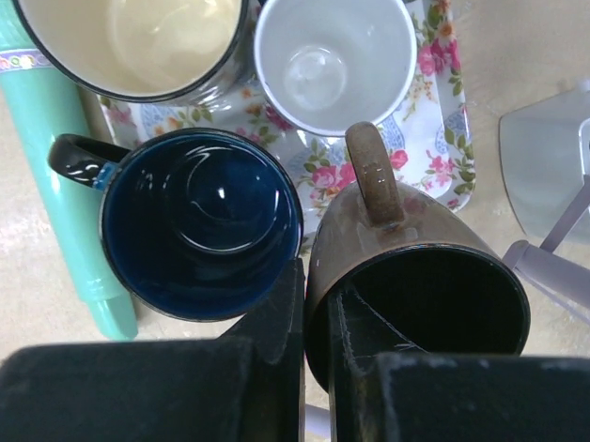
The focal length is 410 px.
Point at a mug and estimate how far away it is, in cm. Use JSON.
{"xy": [201, 214], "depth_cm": 26.2}
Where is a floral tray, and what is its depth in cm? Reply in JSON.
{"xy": [426, 129], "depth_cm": 27.3}
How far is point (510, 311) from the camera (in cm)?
12.1
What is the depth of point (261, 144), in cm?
25.9
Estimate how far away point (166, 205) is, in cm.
24.9
